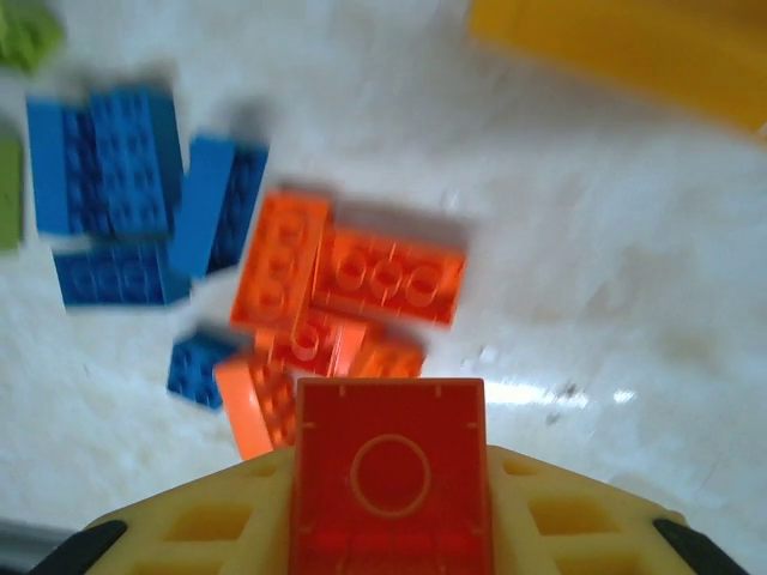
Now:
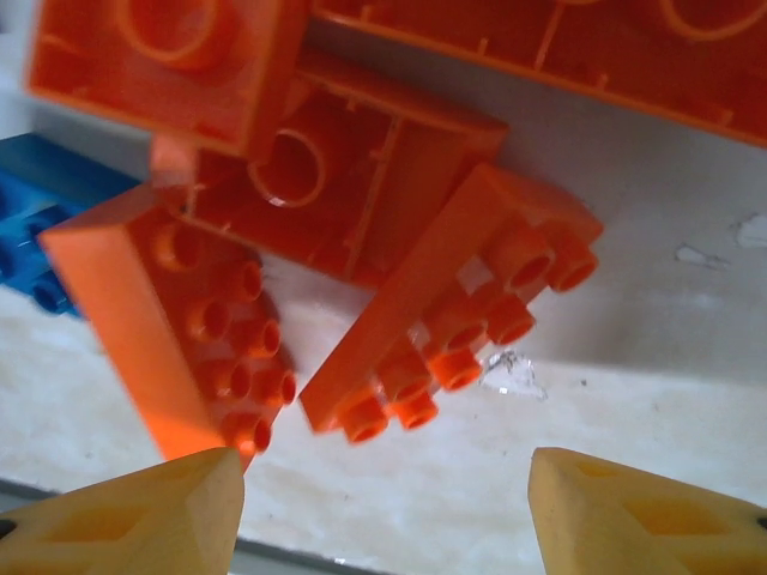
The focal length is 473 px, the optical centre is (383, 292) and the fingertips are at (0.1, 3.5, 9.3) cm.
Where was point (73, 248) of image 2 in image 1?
[224, 373]
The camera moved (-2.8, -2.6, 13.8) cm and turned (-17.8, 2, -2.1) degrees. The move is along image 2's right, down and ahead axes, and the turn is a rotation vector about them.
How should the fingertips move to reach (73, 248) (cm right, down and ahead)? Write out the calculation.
Same point in image 1: (224, 373)
Lens distortion: small
With the camera's turn undone = (224, 373) rotated by (17.8, -2, 2.1) degrees = (206, 219)
Disparity in x = 206 - 73 = 133 px
Pixels from centre = 206 - 383 = -177 px
Depth = (focal length * move right - pixels from centre * move ahead) / disparity = (473 * (-2.8) - (-177) * 13.8) / 133 = (-1324.4 - (-2442.6)) / 133 = 1118.2 / 133 = 8.4 cm
Right of the camera = (x - centre x) * depth / focal length = (73 - 383) * 8.4 / 473 = -5.5 cm
Down from the camera = (y - centre y) * depth / focal length = (248 - 292) * 8.4 / 473 = -0.8 cm
From the fingertips = (right, down, depth) - fingertips = (-5.5, -0.8, 8.4) - (0.1, 3.5, 9.3) = (-5.6, -4.3, -0.9) cm
Is that point where the fingertips would close? no
